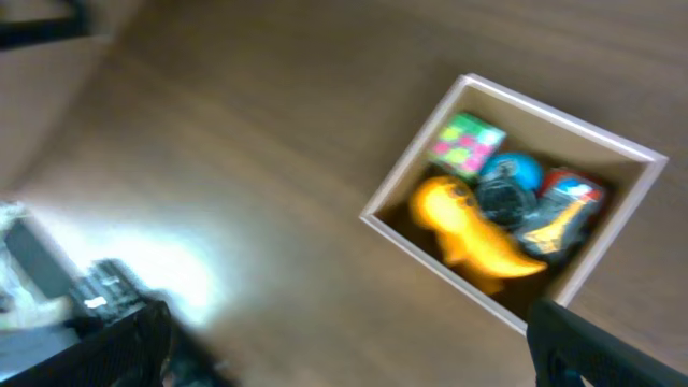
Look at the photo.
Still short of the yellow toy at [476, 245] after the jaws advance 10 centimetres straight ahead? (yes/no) yes
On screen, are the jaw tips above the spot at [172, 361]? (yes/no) yes
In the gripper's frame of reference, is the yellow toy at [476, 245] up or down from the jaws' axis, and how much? 12.4 centimetres down
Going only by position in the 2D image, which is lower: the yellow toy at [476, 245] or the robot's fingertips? the robot's fingertips
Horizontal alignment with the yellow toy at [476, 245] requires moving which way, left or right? right
